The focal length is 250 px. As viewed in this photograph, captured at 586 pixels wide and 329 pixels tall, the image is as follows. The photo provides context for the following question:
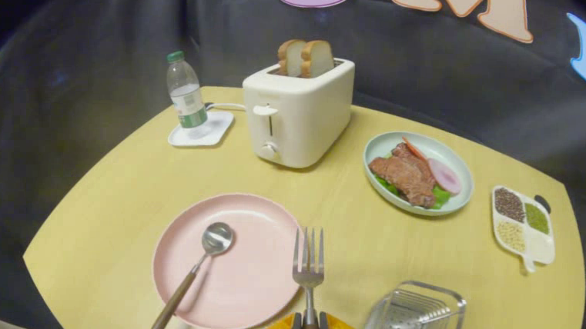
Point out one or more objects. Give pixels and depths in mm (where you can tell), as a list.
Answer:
- pink plate (248, 291): 274 mm
- wire cutlery holder (417, 324)
- water bottle (187, 94)
- spoon (192, 274): 268 mm
- fork (307, 264)
- divided seasoning dish (522, 227): 293 mm

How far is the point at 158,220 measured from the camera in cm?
37.9

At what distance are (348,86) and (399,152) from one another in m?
0.17

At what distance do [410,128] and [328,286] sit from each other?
1.514ft

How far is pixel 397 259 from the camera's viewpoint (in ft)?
0.99

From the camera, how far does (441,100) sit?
0.60 m

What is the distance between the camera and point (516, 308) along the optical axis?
0.20 meters

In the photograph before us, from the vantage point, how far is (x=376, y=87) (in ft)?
2.26

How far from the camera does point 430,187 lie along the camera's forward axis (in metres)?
0.35

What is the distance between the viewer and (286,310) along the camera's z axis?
0.26m

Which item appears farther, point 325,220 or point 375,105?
point 375,105

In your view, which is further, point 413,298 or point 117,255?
point 117,255

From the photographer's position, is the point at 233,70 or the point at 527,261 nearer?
the point at 527,261

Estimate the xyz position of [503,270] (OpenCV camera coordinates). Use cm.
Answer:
(33.4, 17.0, 25.8)

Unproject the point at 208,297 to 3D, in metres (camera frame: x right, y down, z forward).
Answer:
(-0.115, 0.188, 0.269)

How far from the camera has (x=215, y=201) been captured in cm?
36.4

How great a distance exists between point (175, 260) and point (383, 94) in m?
0.70

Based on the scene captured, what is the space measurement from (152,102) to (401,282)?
1051 mm
